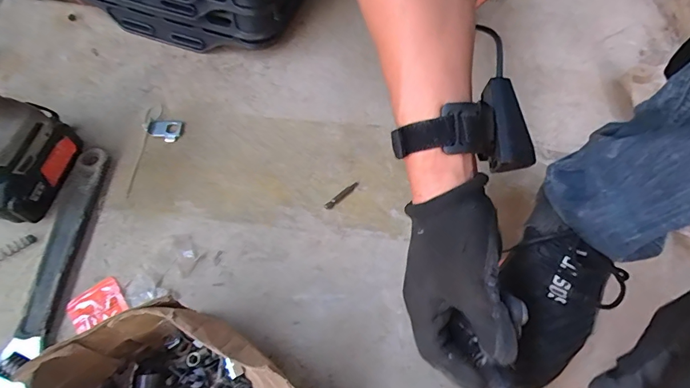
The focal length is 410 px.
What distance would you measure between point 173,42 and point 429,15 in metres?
0.43

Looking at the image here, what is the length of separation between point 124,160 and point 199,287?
0.19m

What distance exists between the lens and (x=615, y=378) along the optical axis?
0.804ft

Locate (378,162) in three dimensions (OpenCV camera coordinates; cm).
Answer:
(4.1, -3.8, 50.0)

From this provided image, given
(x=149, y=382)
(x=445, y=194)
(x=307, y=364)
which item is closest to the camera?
(x=445, y=194)

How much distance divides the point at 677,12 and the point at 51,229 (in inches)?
35.90

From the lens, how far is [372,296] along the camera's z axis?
1.404 feet

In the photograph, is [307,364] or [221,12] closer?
[307,364]

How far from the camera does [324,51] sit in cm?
58.4

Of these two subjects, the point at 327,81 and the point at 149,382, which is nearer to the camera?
the point at 149,382

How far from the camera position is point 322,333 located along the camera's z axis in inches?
16.22

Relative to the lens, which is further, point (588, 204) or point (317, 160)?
point (317, 160)

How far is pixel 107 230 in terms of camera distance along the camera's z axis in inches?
17.60

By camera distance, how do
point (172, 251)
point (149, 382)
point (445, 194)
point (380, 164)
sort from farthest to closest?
point (380, 164) > point (172, 251) > point (149, 382) > point (445, 194)

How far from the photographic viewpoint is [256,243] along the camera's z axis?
0.45m

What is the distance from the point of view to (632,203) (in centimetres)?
28.1

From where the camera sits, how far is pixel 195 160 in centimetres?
50.2

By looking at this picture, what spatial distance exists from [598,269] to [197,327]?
34.6 centimetres

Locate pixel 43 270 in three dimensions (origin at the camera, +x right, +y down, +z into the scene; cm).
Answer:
(-30.1, 7.7, 41.2)

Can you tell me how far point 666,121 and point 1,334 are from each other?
591mm

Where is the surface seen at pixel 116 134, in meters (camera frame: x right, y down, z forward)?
(-0.283, -0.073, 0.511)

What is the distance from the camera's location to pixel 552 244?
1.230 feet

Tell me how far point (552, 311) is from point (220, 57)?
1.670 ft
